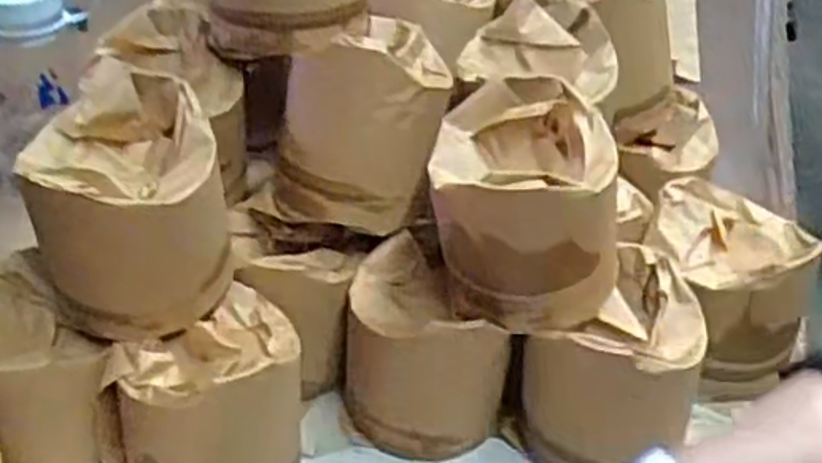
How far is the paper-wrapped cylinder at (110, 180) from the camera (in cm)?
52.3
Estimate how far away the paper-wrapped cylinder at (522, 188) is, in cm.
54.6
